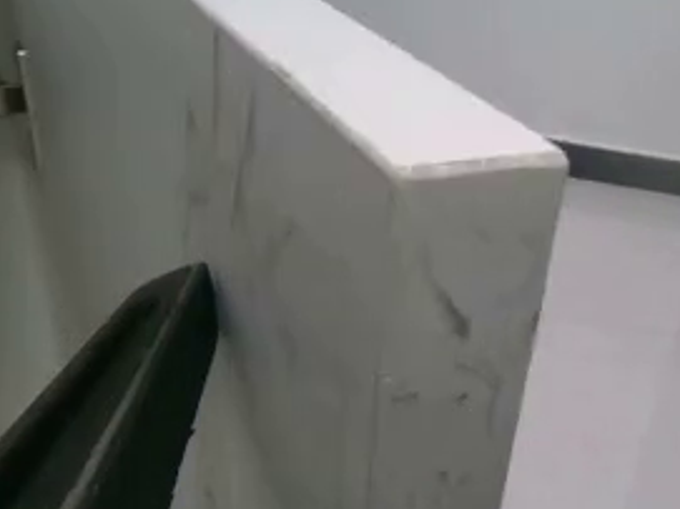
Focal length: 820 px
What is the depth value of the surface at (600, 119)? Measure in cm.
147.2 cm.
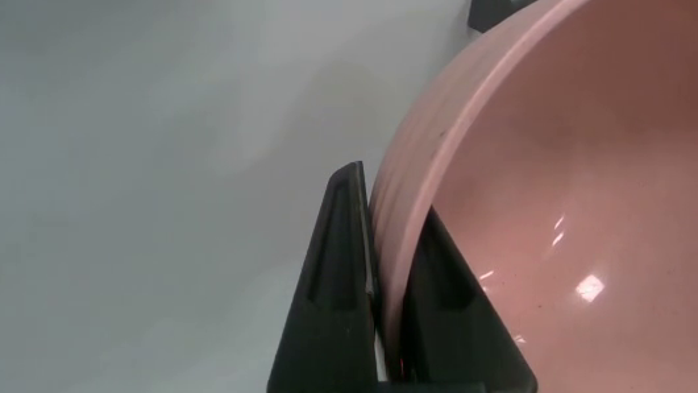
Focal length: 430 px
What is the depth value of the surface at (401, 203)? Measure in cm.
8.2 cm.
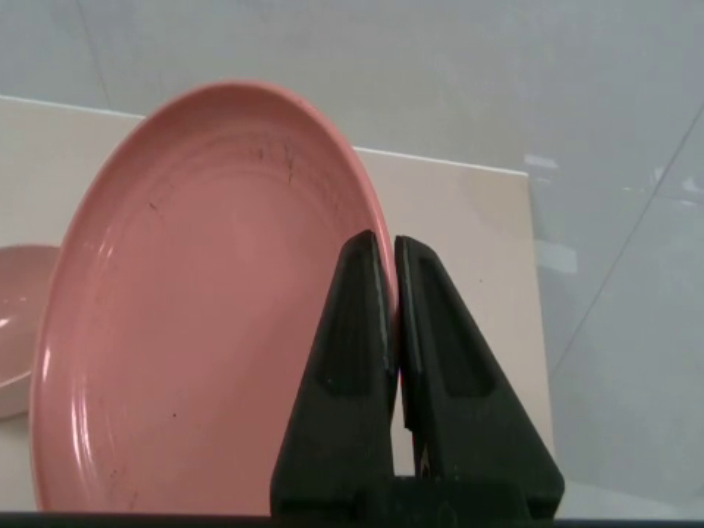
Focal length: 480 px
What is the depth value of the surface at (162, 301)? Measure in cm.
22.5 cm.
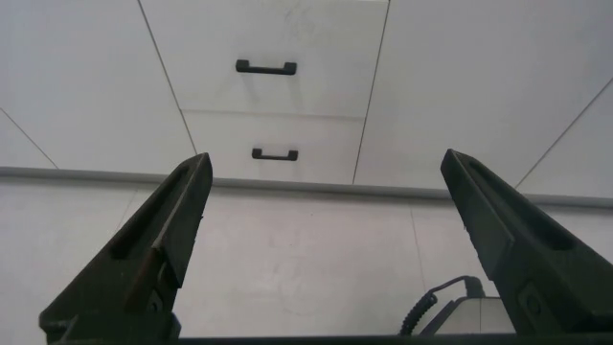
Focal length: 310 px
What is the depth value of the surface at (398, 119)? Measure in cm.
62.0 cm.
